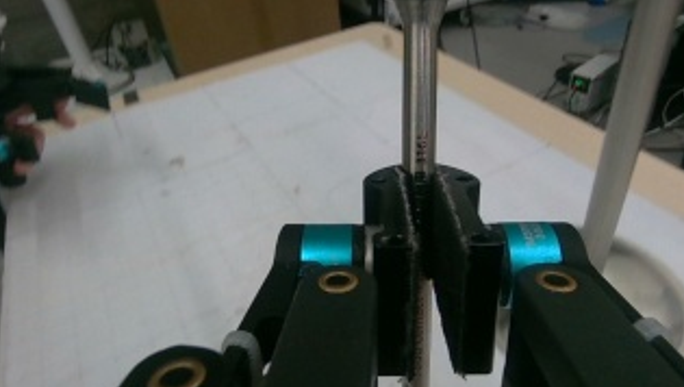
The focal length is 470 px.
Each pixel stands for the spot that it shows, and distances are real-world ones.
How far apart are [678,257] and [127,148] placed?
56.4 centimetres

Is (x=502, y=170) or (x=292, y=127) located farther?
(x=292, y=127)

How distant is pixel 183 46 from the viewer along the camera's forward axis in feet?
6.266

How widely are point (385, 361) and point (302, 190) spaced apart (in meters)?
0.386

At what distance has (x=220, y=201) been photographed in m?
0.468

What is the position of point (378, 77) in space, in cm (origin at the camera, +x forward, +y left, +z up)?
(64.8, -5.2, 16.0)

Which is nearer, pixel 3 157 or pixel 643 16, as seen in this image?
pixel 643 16

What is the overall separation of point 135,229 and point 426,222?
1.345 feet

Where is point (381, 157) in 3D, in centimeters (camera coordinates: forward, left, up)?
(49.3, -4.2, 3.8)

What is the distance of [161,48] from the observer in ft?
7.275

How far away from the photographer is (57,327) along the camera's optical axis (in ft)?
1.207

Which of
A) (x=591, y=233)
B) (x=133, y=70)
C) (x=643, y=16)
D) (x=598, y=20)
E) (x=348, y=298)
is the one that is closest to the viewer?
(x=348, y=298)

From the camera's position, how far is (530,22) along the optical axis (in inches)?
94.88

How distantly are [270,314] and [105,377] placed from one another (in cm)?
31.1

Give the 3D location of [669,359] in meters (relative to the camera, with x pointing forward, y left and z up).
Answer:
(0.058, -0.042, -0.021)

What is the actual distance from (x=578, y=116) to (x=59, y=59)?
8.103ft

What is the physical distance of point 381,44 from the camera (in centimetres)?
77.8

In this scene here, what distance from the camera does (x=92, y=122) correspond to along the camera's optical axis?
634 millimetres

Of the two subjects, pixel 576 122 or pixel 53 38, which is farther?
pixel 53 38

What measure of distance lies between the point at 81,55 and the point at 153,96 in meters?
1.612

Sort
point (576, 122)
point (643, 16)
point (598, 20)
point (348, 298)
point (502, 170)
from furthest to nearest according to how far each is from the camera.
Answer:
point (598, 20) > point (576, 122) > point (502, 170) > point (643, 16) > point (348, 298)

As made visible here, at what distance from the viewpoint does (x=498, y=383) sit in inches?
11.24

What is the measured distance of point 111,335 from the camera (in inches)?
13.98
